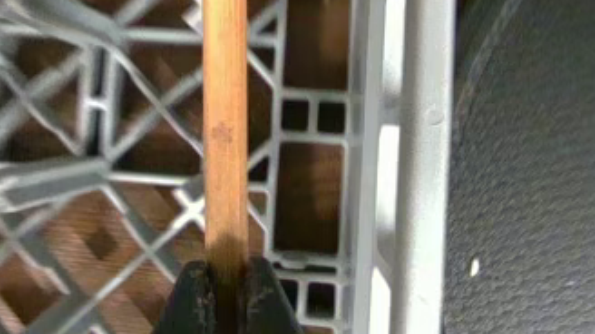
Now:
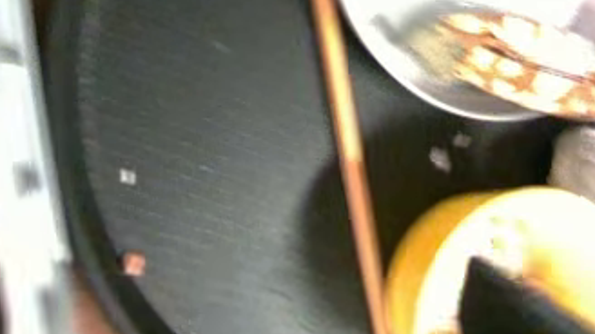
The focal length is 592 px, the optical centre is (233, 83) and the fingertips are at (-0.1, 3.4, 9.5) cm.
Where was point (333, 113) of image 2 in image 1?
out of view
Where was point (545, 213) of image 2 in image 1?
out of view
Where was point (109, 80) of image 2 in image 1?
[476, 155]
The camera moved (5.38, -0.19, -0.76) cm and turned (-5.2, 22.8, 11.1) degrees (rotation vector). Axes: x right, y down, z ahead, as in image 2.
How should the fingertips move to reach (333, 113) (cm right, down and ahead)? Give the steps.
Same point in image 1: out of view, so can't triangulate
Depth by eye: about 28.3 cm
Right of the camera = (x - centre x) * depth / focal length = (333 - 233) * 28.3 / 592 = 4.8 cm
Down from the camera = (y - centre y) * depth / focal length = (113 - 83) * 28.3 / 592 = 1.4 cm
From the fingertips = (right, down, depth) - fingertips = (4.8, 1.4, 28.3) - (-0.1, 3.4, 9.5) = (4.9, -2.0, 18.8) cm
Would the fingertips close on that exact spot? no
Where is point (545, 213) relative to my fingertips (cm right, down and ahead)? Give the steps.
Same point in image 1: out of view, so can't triangulate
Depth by eye: about 27.5 cm
Right of the camera = (x - centre x) * depth / focal length = (545 - 233) * 27.5 / 592 = 14.5 cm
Down from the camera = (y - centre y) * depth / focal length = (213 - 83) * 27.5 / 592 = 6.0 cm
From the fingertips = (right, down, depth) - fingertips = (14.5, 6.0, 27.5) - (-0.1, 3.4, 9.5) = (14.6, 2.6, 18.0) cm
Would the fingertips close on that exact spot? no
